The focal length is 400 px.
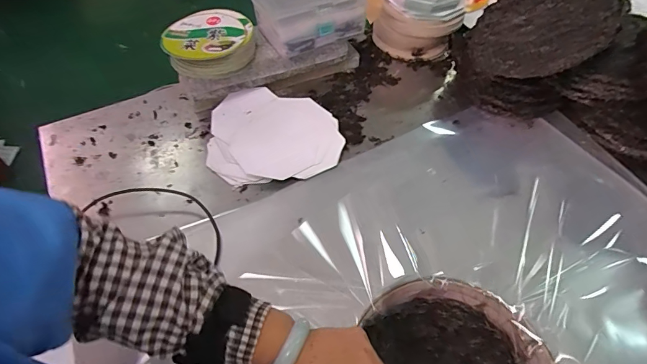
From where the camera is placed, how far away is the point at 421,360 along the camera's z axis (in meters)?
0.449

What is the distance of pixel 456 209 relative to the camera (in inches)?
24.34

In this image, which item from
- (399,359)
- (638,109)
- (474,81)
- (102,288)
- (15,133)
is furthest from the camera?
(15,133)

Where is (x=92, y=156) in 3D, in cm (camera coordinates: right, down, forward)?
(-37.9, -4.2, 66.1)

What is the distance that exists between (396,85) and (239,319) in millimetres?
563

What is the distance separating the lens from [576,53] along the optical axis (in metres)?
0.562

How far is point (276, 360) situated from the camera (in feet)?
1.173

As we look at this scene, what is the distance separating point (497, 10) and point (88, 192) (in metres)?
0.704

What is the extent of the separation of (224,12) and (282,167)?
0.310 metres

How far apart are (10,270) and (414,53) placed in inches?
29.46

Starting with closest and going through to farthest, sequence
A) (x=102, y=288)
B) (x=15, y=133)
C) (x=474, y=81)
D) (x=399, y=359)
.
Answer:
(x=102, y=288) → (x=399, y=359) → (x=474, y=81) → (x=15, y=133)

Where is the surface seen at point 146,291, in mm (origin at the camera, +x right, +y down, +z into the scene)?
(-149, 92, 339)

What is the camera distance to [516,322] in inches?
16.50

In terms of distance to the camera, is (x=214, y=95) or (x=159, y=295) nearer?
(x=159, y=295)

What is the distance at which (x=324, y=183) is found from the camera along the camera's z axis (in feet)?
2.039

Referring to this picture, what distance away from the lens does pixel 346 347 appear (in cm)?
36.2

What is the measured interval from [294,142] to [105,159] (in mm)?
311

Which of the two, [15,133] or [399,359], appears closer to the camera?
[399,359]

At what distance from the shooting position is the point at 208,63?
0.636m

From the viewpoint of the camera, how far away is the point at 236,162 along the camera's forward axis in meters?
0.647

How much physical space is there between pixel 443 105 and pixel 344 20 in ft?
0.770

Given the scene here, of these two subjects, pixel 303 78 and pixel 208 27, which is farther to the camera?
pixel 303 78

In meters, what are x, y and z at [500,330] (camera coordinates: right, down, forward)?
(0.199, 0.167, 0.446)
